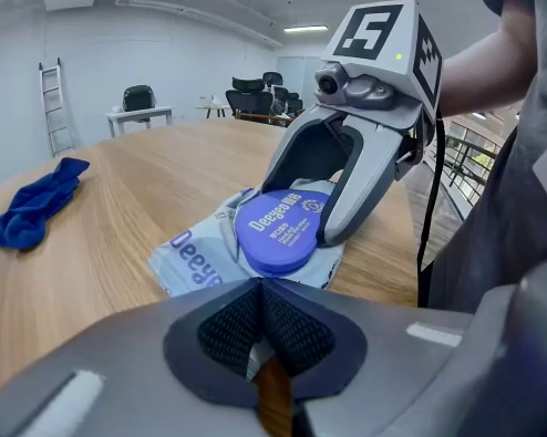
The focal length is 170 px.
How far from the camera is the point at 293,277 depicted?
114 millimetres

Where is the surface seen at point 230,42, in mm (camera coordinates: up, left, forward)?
(4615, 1041, 2848)

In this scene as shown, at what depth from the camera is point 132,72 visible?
172.1 cm

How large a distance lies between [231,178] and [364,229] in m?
0.184

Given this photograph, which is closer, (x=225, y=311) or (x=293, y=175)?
(x=225, y=311)

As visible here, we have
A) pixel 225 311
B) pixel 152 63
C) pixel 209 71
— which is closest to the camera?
pixel 225 311

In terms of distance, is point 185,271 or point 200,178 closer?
point 185,271

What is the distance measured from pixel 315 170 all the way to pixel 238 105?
1.792 meters

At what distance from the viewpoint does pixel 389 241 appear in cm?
16.4

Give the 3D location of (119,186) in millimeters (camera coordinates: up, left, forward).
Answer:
(40, 221, 178)

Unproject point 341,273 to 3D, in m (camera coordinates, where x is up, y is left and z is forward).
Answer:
(-0.046, -0.055, 0.131)

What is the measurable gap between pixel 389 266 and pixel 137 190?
11.81 inches

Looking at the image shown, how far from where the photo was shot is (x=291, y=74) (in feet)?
14.234

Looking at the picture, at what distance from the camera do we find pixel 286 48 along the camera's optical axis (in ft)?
12.783

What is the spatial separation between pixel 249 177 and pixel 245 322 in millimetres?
196

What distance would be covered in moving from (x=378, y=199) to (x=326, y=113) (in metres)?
0.093

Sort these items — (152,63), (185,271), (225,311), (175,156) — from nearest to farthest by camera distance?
(225,311) → (185,271) → (175,156) → (152,63)

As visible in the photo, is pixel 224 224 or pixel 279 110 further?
pixel 279 110

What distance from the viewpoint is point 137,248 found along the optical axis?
117 millimetres

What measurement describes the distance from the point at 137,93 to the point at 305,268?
1.979 meters

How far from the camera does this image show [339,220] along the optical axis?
10.1 centimetres

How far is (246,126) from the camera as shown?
555 mm

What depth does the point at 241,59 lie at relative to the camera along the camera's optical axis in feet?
11.082
